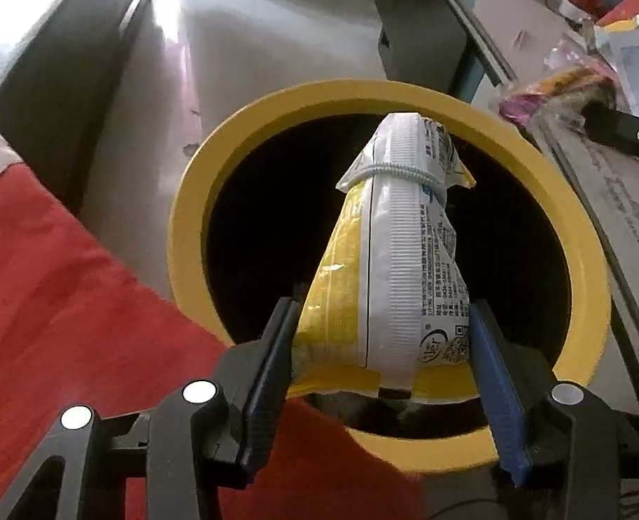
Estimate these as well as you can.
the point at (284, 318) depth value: 4.4 in
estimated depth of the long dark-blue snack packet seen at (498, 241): Long dark-blue snack packet not visible
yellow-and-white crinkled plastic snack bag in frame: Yes
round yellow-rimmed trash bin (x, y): (587, 249)
